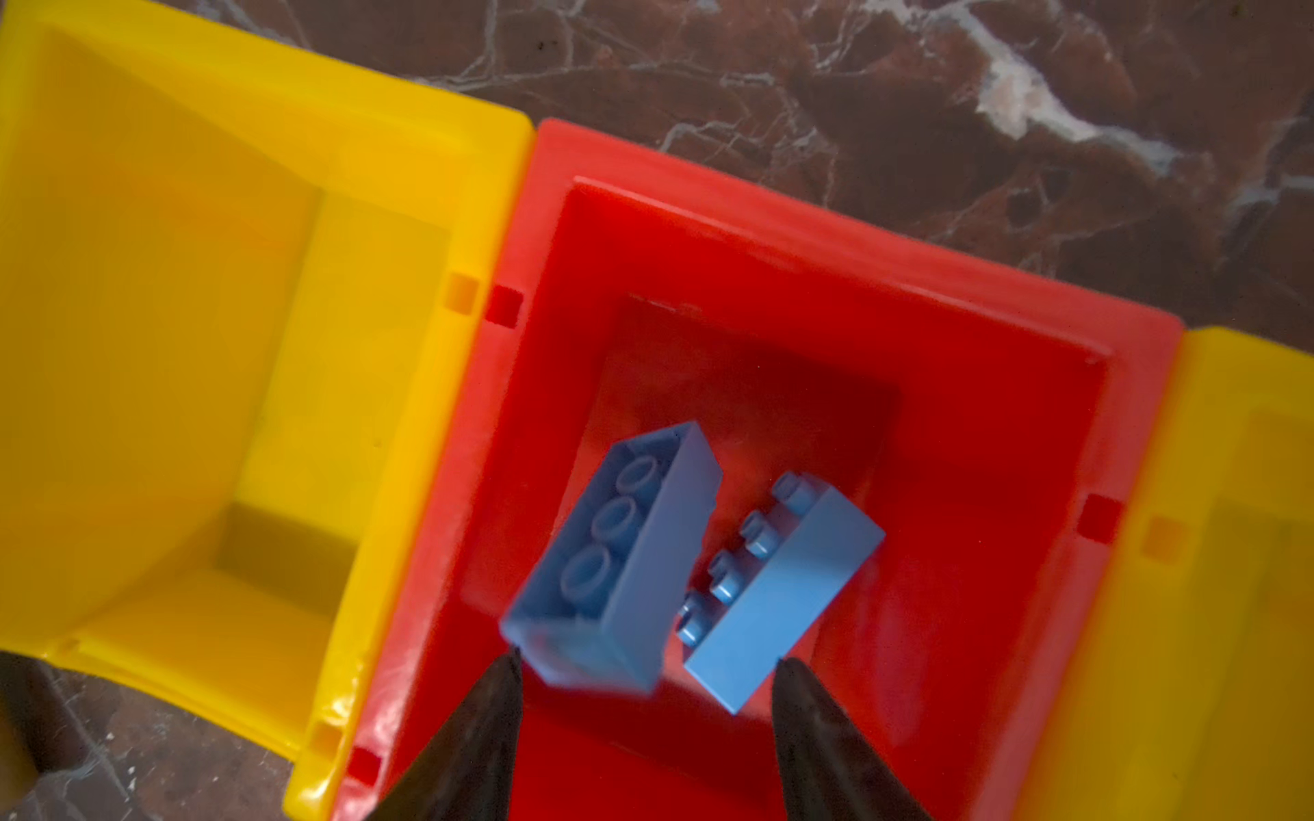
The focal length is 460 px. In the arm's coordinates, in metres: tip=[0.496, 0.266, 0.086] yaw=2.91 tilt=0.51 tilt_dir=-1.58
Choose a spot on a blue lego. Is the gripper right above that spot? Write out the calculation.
Blue lego: pixel (805, 549)
Going straight down, the gripper lands at: (658, 570)
Error right in the picture ~ 0.042 m
Error up in the picture ~ 0.016 m
Picture right, in the arm's axes = (cos(yaw), sin(yaw)) = (cos(2.91), sin(2.91)) = (-0.973, 0.230)
Picture up, in the arm's axes = (-sin(yaw), cos(yaw)) = (-0.230, -0.973)
Move = error right * picture right + error up * picture up = 0.042 * (-0.973, 0.230) + 0.016 * (-0.230, -0.973) = (-0.045, -0.006) m
New position = tip + move = (0.496, 0.266) + (-0.045, -0.006) = (0.451, 0.260) m
Length of the move = sqrt((-0.045)**2 + (-0.006)**2) = 0.045 m
Lined up (within 0.02 m)? 0.045 >= 0.02, so no
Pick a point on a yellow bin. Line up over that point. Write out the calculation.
Yellow bin: pixel (257, 203)
Going straight down, the gripper lands at: (658, 570)
Error right in the picture ~ -0.130 m
Error up in the picture ~ 0.117 m
Picture right, in the arm's axes = (cos(yaw), sin(yaw)) = (cos(2.91), sin(2.91)) = (-0.973, 0.230)
Picture up, in the arm's axes = (-sin(yaw), cos(yaw)) = (-0.230, -0.973)
Move = error right * picture right + error up * picture up = -0.130 * (-0.973, 0.230) + 0.117 * (-0.230, -0.973) = (0.100, -0.144) m
New position = tip + move = (0.496, 0.266) + (0.100, -0.144) = (0.596, 0.122) m
Length of the move = sqrt(0.100**2 + (-0.144)**2) = 0.175 m
Lined up before the move (within 0.02 m)? 0.175 >= 0.02, so no
